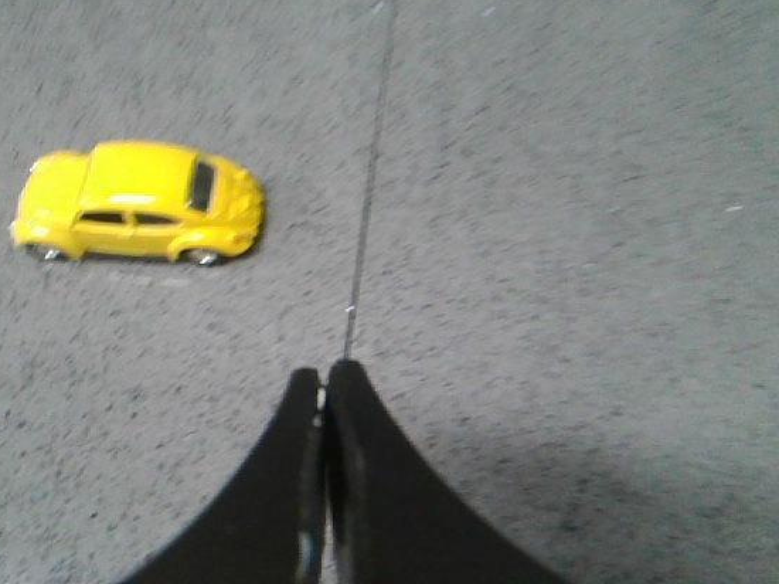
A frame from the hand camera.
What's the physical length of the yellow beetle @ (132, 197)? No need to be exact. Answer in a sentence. Lengthwise, the yellow beetle @ (132, 197) comes in at around 11cm.
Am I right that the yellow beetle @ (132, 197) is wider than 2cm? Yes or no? Yes
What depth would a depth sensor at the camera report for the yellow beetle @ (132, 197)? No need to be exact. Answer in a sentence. Looking through the camera, the yellow beetle @ (132, 197) is about 28cm away.
